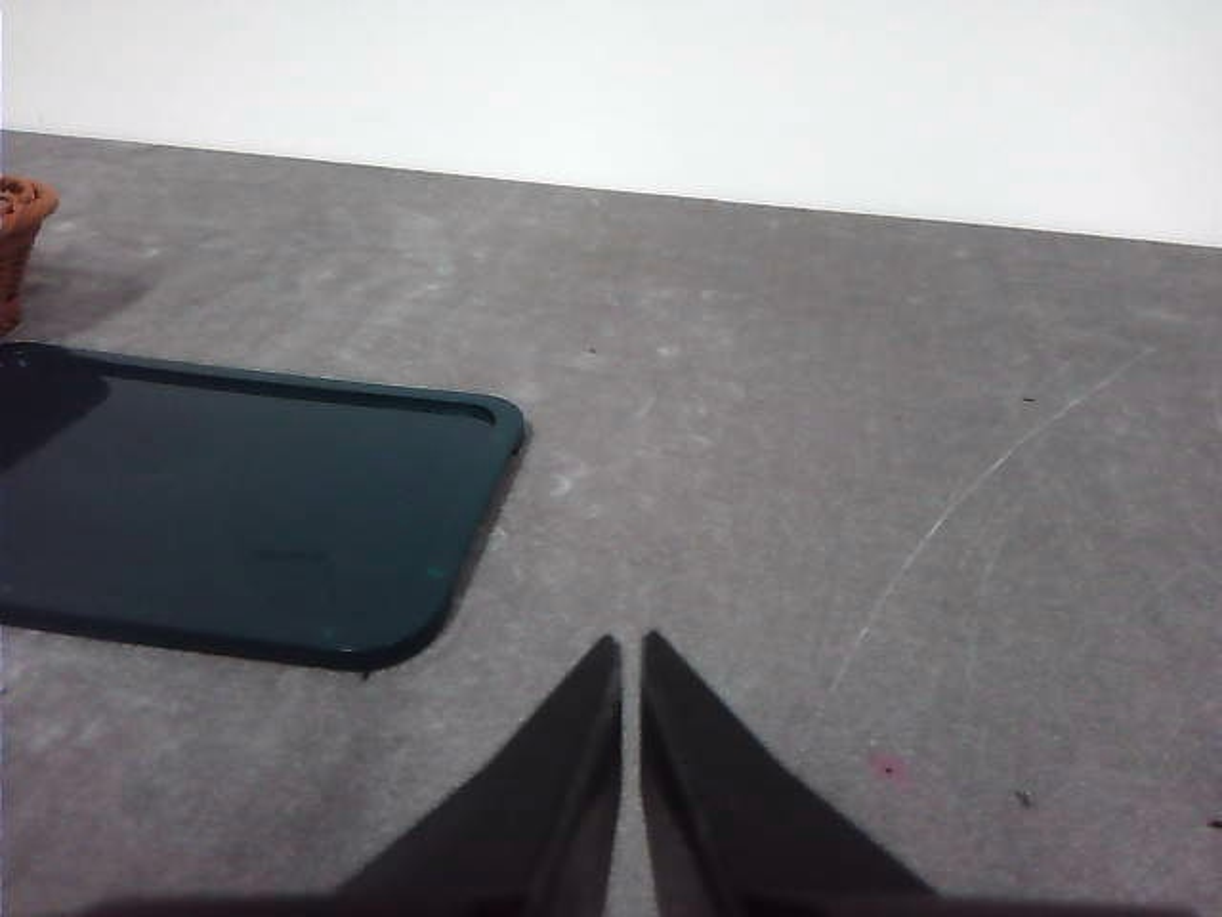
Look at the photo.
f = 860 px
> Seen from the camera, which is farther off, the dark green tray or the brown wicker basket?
the brown wicker basket
